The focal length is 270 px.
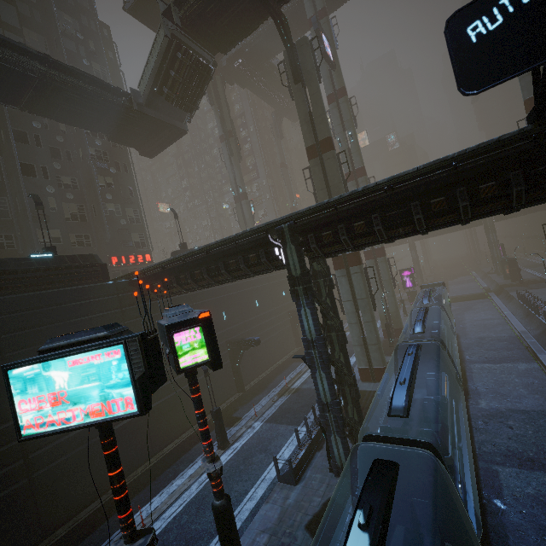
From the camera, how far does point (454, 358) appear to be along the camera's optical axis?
56.7 feet

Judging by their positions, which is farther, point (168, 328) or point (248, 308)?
point (248, 308)

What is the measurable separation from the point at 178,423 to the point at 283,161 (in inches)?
1904

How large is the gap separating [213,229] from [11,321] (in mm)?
53055

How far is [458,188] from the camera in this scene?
9023mm

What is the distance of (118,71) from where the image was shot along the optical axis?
35.1 meters

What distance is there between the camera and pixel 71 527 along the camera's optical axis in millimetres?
13539

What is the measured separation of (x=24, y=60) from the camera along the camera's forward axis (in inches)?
675

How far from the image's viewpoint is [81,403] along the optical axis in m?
5.24

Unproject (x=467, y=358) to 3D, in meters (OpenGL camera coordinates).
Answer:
(16.96, -7.49, -23.86)

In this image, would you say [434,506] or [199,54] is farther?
[199,54]

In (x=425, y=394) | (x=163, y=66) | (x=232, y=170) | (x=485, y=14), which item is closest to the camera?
(x=485, y=14)

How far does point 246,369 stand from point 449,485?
22275 mm

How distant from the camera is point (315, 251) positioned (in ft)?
38.5

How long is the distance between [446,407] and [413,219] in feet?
30.8

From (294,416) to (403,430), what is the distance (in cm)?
1035

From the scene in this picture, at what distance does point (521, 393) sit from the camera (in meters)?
17.4

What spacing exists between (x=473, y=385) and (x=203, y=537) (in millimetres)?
19406

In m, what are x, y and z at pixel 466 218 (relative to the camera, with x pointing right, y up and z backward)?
(6.45, 1.81, -9.12)

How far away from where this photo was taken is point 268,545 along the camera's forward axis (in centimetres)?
1029

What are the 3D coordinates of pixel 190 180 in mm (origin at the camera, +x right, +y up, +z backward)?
(-21505, 24179, -71312)

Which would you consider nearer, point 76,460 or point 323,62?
point 76,460

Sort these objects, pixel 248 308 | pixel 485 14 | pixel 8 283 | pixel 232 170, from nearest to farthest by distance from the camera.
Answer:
pixel 485 14, pixel 8 283, pixel 248 308, pixel 232 170
